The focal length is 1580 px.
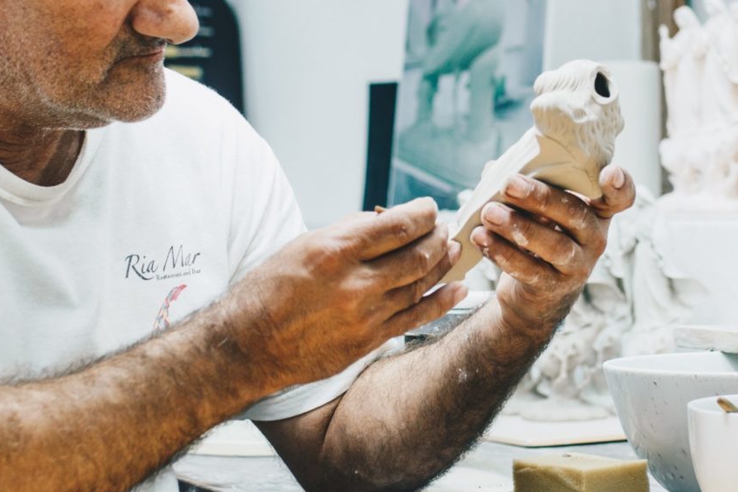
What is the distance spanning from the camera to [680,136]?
8.13ft

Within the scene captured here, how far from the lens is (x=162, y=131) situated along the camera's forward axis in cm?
156

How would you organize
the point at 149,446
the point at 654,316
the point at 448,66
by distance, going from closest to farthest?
the point at 149,446 → the point at 654,316 → the point at 448,66

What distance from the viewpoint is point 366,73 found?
393 centimetres

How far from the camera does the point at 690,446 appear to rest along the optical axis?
4.00 ft

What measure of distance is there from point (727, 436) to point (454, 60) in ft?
7.15

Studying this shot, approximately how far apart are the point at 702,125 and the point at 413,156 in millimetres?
1007

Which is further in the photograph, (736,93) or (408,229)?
(736,93)

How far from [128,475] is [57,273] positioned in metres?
0.29

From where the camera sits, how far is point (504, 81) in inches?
122

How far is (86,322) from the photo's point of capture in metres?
1.41

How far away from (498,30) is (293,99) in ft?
4.09

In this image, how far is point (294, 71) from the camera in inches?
168

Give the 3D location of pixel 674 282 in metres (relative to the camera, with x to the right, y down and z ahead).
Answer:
(0.42, 0.05, 2.19)

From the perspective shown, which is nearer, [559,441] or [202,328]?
[202,328]

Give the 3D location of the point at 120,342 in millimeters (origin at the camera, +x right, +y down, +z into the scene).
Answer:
(-227, 88, 1453)

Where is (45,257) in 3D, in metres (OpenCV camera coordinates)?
(-0.28, 0.01, 1.39)

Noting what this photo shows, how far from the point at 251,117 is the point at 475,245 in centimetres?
337

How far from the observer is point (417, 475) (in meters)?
1.41

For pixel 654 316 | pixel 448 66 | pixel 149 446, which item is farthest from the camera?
pixel 448 66

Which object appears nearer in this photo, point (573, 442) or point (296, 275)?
point (296, 275)

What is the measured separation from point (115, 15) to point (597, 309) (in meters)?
1.03

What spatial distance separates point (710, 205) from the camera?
7.77 ft
